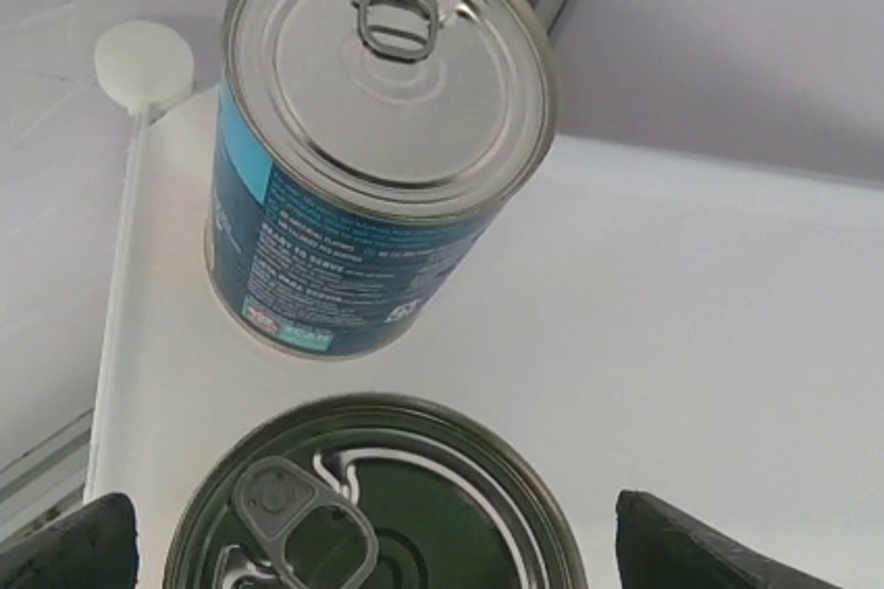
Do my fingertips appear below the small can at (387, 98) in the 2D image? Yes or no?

Yes

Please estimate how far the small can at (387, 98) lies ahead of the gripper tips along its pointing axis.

About 0.103 meters

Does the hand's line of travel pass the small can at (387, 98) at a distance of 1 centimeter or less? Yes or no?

No

